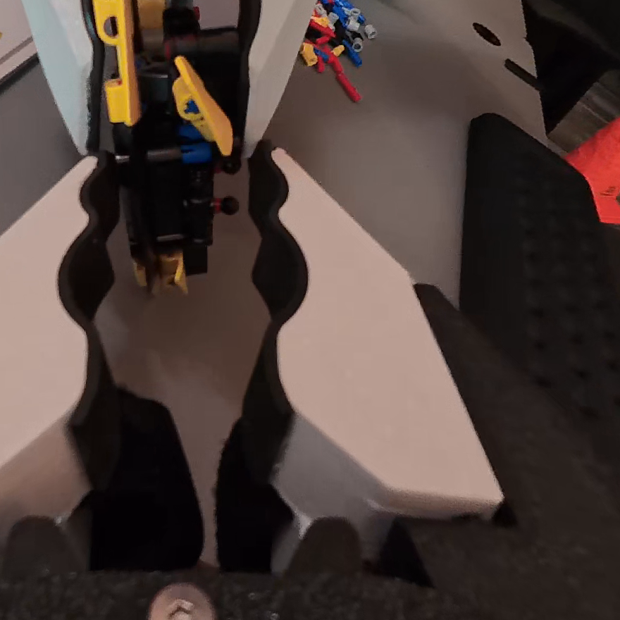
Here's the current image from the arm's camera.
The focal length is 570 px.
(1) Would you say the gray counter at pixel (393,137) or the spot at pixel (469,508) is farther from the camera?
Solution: the gray counter at pixel (393,137)
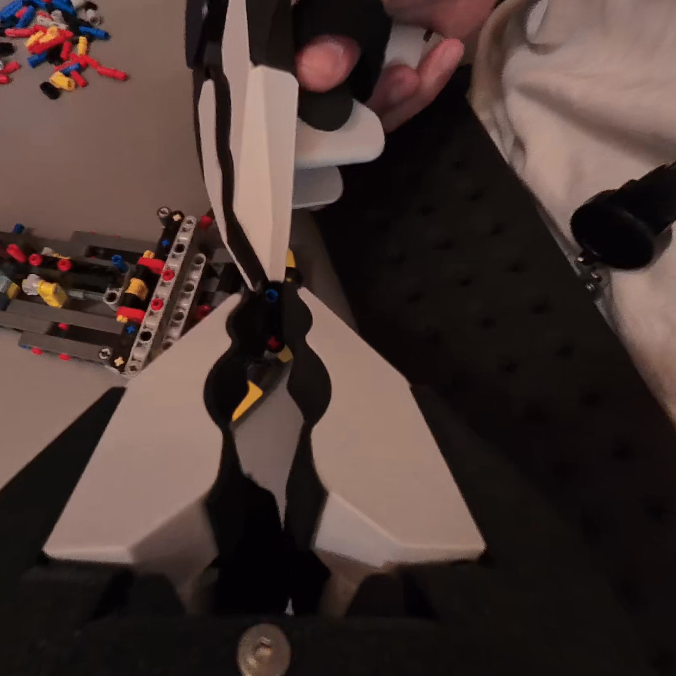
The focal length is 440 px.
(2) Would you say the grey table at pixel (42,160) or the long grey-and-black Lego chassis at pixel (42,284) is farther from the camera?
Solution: the grey table
